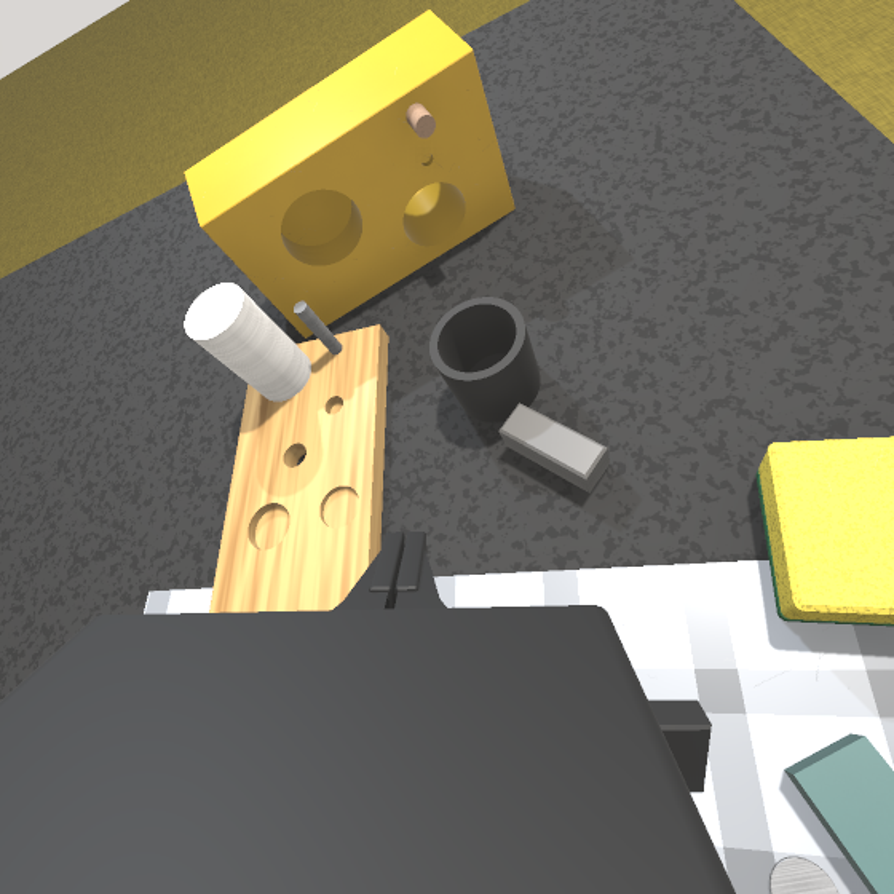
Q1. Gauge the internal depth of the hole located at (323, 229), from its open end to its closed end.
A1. approx. 0.022m

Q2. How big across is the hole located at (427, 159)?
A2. approx. 0.007m

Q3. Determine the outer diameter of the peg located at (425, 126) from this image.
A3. approx. 0.011m

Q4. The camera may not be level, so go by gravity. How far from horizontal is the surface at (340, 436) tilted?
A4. approx. 0°

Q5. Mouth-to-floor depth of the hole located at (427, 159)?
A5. approx. 0.004m

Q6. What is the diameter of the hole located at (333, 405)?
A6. approx. 0.012m

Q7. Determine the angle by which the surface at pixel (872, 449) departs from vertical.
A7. approx. 88°

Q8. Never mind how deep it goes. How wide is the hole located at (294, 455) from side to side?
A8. approx. 0.015m

